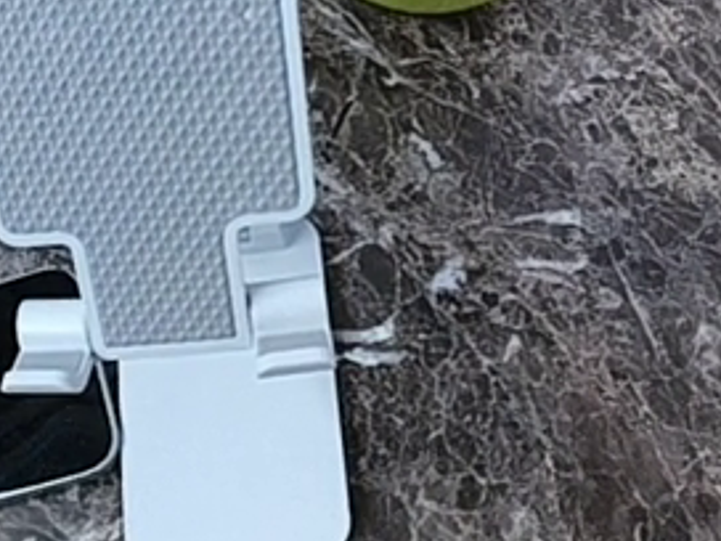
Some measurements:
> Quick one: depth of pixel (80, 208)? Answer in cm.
17.1 cm from the camera.
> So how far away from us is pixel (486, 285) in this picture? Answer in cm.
It's roughly 29.3 cm from the lens.
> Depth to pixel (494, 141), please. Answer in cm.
Approximately 31.3 cm.
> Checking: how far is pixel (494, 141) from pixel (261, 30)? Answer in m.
0.166 m
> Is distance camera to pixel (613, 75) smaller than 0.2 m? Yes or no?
No.
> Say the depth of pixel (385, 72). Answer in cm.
32.4 cm or so.
